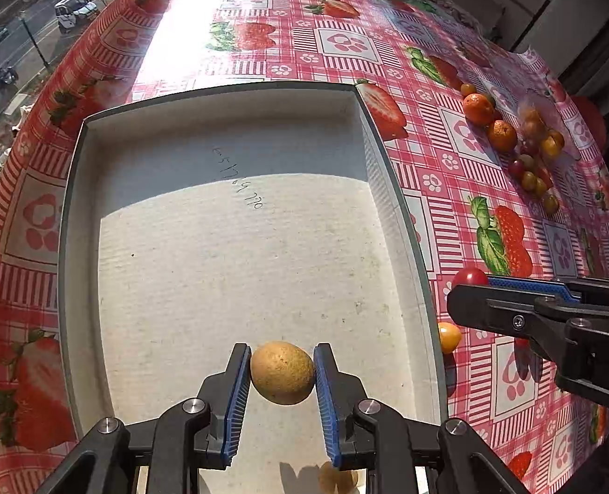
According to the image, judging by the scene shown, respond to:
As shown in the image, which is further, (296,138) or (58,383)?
(296,138)

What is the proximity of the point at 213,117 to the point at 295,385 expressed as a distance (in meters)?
0.186

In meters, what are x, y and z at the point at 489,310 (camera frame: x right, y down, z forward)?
(0.077, 0.024, 0.100)

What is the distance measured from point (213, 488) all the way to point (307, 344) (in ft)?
0.363

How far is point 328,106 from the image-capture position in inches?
7.99

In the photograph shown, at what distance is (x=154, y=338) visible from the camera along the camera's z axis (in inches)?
5.71

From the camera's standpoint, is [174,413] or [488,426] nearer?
[174,413]

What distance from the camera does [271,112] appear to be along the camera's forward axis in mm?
200

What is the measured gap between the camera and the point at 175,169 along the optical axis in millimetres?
180

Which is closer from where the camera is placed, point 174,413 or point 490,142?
point 174,413

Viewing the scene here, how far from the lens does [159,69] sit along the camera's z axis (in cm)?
22.0

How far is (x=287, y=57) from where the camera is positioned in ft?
0.812

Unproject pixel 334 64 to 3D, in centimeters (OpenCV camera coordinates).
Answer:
(3.4, -18.9, 25.5)

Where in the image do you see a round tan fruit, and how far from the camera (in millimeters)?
(282, 373), 100 millimeters

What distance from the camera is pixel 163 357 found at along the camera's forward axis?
14.3 cm

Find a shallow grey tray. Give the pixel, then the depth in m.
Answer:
(233, 258), 0.168 m

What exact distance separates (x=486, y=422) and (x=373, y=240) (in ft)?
0.571

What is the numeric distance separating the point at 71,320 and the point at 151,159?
0.122 m

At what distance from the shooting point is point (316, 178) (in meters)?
0.195
